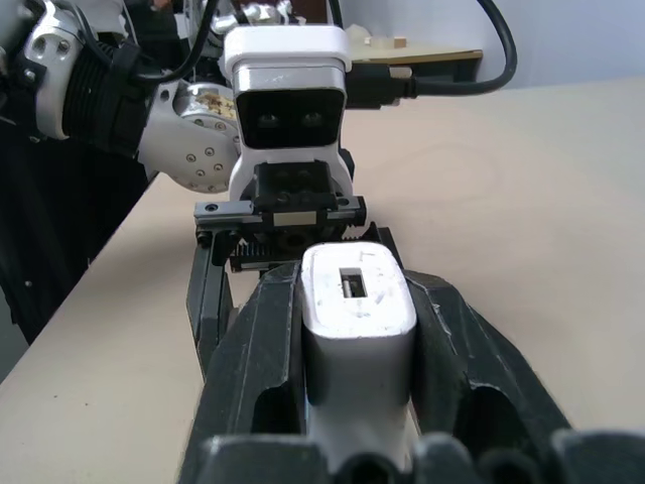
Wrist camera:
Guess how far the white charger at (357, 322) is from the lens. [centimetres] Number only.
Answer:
7.4
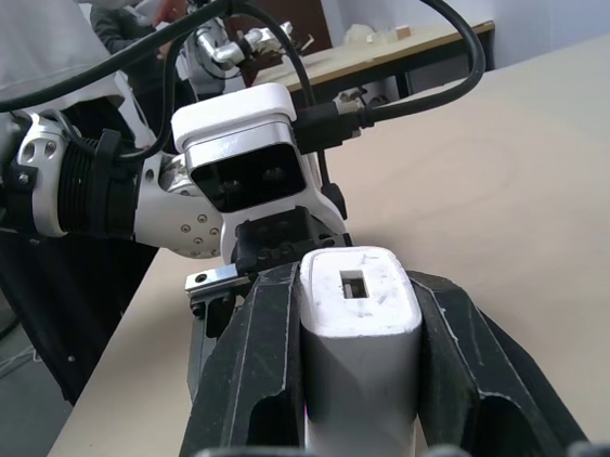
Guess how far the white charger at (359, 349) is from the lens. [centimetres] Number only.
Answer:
7.1
